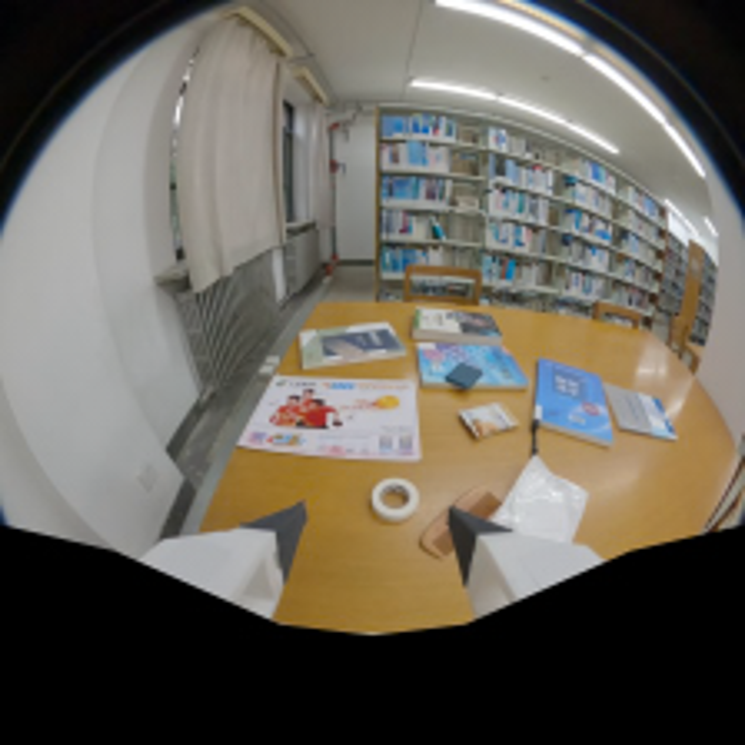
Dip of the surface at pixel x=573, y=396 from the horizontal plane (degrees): 0
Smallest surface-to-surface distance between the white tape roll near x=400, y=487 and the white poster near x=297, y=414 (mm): 57
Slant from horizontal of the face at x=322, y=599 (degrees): 0
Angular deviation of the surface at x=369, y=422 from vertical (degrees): 89
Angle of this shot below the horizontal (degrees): 34
